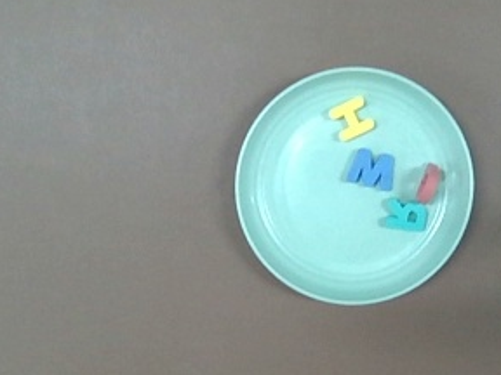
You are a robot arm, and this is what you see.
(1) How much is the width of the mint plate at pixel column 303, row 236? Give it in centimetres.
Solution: Probably around 20.2 cm.
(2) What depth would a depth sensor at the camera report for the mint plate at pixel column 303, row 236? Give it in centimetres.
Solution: 59.3 cm, roughly.
